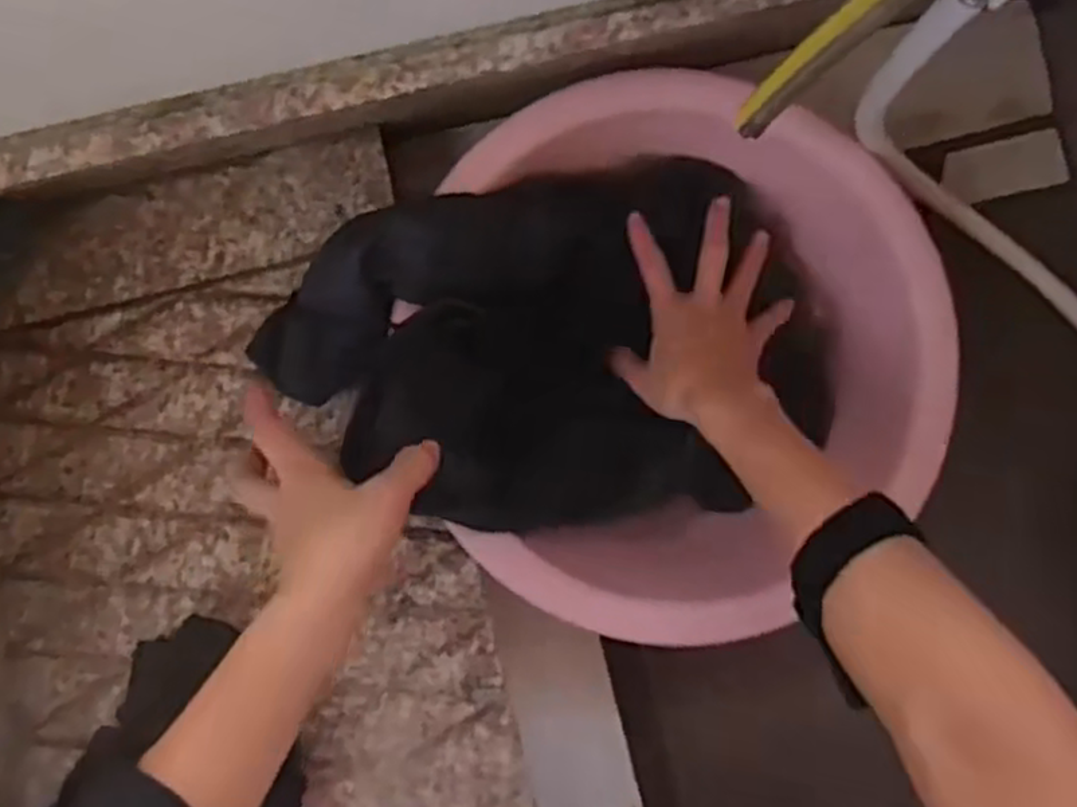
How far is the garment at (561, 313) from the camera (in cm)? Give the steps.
Endpoints: (255, 368), (816, 313)
Actual size ≈ 36.0 cm
Size in pixels = √((816 - 255)² + (368 - 313)²) = 564 px
Focal length ≈ 930 px
Distance = focal length × actual size / size in pixels = 930 × 36.0 / 564 = 59.4 cm
